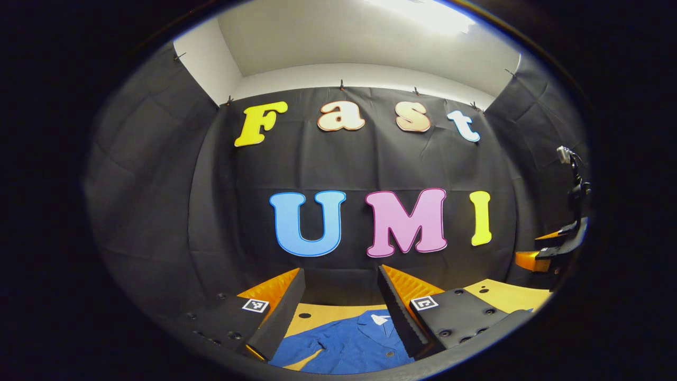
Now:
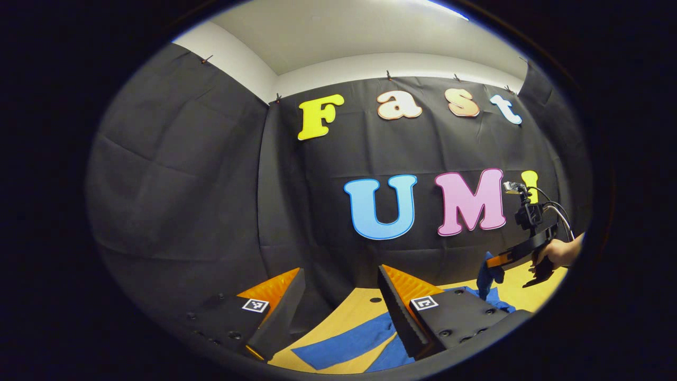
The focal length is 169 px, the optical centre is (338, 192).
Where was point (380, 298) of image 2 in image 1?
[306, 316]
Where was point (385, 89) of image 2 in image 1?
[333, 99]
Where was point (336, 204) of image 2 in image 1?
[262, 216]
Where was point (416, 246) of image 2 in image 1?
[344, 266]
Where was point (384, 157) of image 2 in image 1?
[314, 171]
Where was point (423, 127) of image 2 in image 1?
[362, 140]
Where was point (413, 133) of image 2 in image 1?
[350, 147]
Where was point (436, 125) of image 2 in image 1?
[376, 139]
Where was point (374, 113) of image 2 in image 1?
[314, 123]
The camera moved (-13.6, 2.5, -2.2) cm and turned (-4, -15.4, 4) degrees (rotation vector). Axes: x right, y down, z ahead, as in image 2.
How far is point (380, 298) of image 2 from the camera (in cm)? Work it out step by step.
In image 1: (306, 316)
Lens distortion: too large to triangulate
Depth by eye ≈ 62.1 cm
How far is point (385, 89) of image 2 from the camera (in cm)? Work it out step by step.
In image 1: (333, 99)
Lens distortion: too large to triangulate
Depth by eye ≈ 80.4 cm
